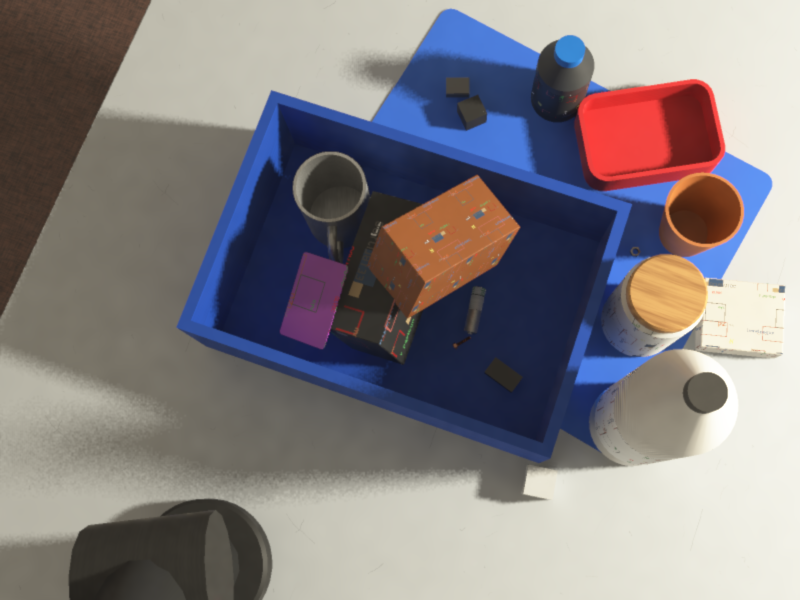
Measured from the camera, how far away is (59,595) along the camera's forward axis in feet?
3.355

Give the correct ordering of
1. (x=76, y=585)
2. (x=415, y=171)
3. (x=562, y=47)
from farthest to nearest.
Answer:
(x=415, y=171) > (x=562, y=47) > (x=76, y=585)

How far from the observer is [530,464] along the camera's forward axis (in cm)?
102.6

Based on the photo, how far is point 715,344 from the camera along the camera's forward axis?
1.012m

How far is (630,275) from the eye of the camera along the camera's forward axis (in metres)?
0.925

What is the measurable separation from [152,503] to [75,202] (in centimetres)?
35.2

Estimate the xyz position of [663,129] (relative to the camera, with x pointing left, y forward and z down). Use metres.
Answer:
(-0.294, 1.088, -0.190)

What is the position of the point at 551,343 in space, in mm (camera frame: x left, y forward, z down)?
(-162, 1046, 47)

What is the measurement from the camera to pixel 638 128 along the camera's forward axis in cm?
108.9

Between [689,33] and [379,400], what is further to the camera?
[689,33]

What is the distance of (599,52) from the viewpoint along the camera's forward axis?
111.5 centimetres

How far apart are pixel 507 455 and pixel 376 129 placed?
14.40 inches

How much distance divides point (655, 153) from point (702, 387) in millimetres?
429

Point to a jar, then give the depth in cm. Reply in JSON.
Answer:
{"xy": [654, 305], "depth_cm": 90.1}

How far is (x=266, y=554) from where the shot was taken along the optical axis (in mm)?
990

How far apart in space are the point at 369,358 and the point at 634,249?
313 mm

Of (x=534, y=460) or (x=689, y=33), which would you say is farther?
(x=689, y=33)

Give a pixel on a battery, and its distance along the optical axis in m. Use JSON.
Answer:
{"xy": [474, 310], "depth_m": 1.042}

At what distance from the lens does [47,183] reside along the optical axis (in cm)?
202.5
